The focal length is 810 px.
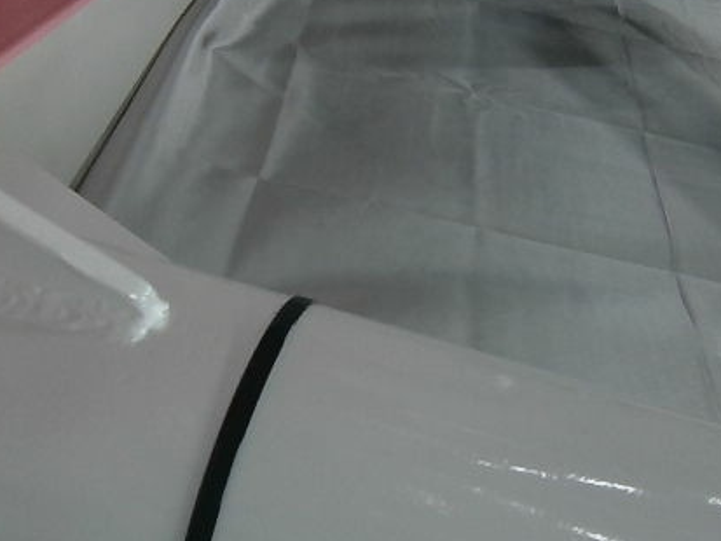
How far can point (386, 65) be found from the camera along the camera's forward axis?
82.0 centimetres

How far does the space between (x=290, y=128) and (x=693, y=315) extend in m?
0.380

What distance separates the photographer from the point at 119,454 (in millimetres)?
229

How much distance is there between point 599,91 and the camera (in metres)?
0.885

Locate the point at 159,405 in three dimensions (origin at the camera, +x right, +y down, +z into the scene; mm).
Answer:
(-58, 39, 236)

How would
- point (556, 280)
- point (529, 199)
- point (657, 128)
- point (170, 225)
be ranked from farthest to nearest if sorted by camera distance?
point (657, 128), point (529, 199), point (556, 280), point (170, 225)

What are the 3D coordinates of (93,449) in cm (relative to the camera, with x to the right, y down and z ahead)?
(-7.5, 5.0, 22.9)

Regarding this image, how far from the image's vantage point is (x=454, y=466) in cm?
23.7

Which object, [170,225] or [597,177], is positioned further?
[597,177]

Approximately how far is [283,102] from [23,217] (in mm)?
518

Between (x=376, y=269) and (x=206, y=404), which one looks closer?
(x=206, y=404)

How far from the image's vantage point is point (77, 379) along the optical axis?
0.235 metres

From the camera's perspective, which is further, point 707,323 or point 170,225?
point 707,323

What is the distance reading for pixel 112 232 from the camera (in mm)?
344

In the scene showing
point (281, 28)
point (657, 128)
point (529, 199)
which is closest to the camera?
point (529, 199)

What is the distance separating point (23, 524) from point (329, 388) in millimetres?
92

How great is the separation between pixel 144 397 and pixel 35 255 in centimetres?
5.2

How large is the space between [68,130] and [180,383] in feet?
1.180

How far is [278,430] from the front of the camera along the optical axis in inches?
9.36

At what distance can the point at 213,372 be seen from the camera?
0.246 meters

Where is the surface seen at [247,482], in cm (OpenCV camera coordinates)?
(-3.2, 5.9, 22.9)

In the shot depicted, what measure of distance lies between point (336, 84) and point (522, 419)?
573mm

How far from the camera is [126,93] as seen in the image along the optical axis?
0.630m
